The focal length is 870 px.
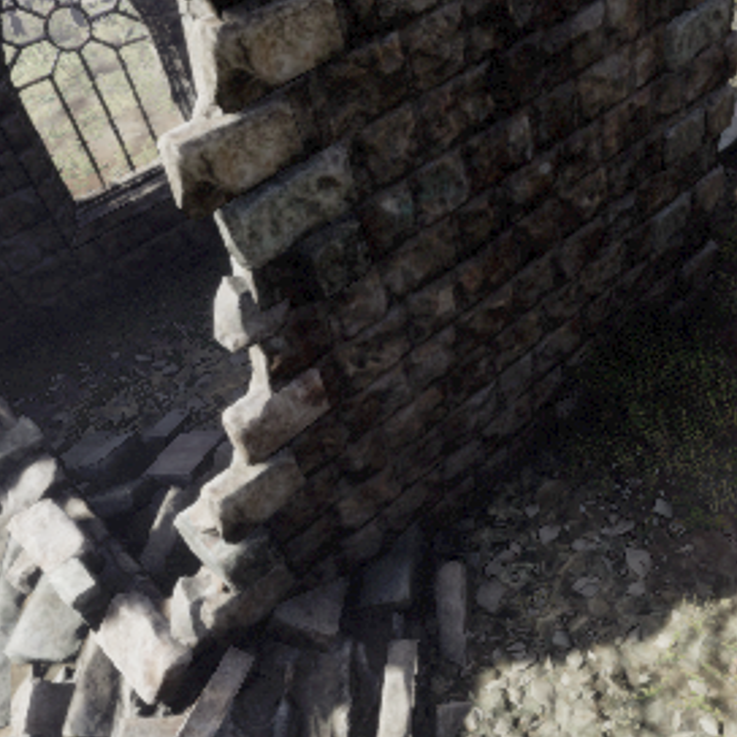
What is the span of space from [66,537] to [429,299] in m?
2.92

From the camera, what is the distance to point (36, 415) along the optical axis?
953 cm

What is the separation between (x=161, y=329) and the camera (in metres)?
10.2

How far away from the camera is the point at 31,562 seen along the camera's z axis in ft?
22.3

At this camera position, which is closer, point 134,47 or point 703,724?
point 703,724

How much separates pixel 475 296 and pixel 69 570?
3168mm

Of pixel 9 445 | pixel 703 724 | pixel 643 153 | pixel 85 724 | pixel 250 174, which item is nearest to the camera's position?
pixel 250 174

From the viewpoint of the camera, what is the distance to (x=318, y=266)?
15.6ft

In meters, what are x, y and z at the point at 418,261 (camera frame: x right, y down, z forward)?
(0.34, -0.67, 5.36)

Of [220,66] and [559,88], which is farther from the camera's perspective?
[559,88]

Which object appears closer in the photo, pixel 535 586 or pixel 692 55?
pixel 692 55

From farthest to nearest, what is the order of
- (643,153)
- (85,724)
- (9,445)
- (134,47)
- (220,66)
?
(134,47) → (9,445) → (643,153) → (85,724) → (220,66)

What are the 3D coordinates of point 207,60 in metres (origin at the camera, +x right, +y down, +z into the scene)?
(-0.66, -1.33, 3.90)

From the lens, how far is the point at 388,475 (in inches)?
247

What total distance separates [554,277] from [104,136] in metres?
10.5

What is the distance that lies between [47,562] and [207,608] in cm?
120

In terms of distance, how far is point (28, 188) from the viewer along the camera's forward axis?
967 cm

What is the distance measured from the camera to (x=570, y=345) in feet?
23.1

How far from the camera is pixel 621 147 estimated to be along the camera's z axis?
20.2 feet

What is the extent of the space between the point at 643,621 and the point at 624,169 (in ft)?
11.1

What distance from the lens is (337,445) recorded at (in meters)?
5.74

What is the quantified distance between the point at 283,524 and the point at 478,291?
1987 mm

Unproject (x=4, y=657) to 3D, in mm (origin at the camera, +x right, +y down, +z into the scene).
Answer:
(-2382, 1947, 6524)
